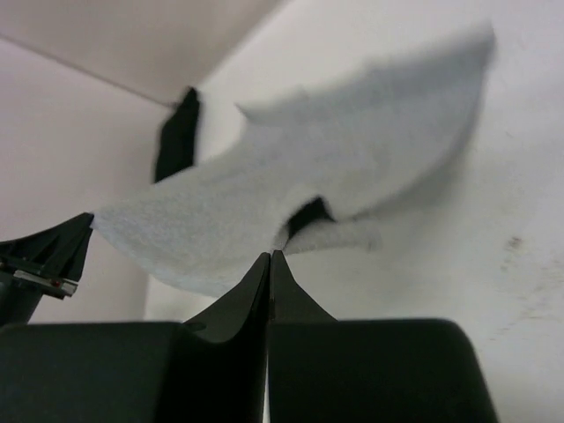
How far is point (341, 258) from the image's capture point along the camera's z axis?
1.181 ft

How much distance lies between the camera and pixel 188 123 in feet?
2.375

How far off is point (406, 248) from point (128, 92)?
2.720 ft

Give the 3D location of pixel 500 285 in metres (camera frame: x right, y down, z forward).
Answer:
(0.153, 0.050, 0.242)

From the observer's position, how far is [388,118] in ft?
1.145

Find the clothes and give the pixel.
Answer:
[290, 172]

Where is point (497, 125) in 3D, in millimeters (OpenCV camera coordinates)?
(166, -69, 266)

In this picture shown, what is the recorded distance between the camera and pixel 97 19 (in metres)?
0.640

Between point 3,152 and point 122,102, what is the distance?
0.927ft

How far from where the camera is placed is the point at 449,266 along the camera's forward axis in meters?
0.272

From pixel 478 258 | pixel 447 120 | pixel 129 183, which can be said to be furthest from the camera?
pixel 129 183

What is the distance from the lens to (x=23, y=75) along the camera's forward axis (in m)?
0.726

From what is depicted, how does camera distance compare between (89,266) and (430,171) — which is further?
(89,266)

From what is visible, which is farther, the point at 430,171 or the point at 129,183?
the point at 129,183

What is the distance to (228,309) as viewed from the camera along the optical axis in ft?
0.284

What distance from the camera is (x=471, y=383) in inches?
1.18

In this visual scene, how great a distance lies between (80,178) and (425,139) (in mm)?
740

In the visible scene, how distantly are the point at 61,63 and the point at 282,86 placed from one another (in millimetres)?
570
